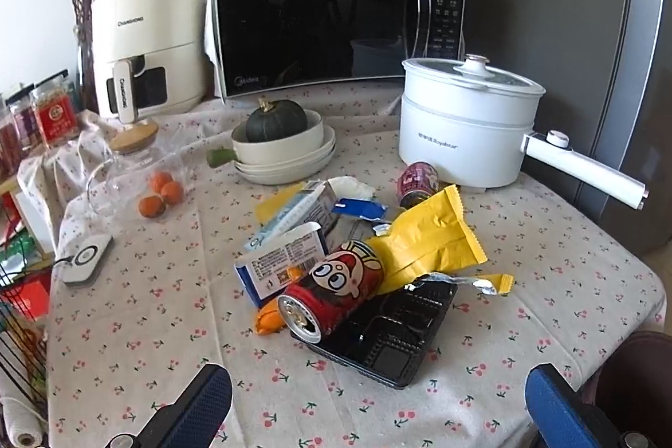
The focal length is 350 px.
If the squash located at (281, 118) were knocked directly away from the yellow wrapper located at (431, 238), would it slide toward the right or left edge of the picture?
left

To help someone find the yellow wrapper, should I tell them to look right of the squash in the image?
yes

